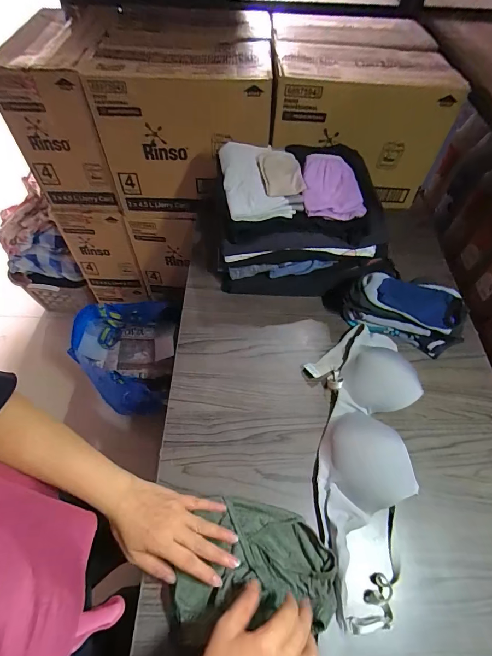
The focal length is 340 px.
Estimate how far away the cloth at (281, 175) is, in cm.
65.5
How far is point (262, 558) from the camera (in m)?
0.43
